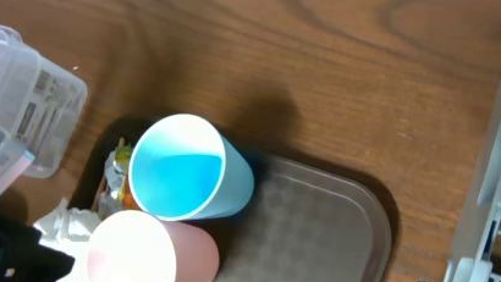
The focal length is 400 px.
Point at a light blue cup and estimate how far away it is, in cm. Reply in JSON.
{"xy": [191, 173], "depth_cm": 33.5}
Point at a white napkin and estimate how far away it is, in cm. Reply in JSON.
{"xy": [66, 225], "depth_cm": 35.8}
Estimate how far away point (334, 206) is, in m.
0.329
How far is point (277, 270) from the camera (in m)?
0.331
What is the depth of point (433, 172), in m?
0.317
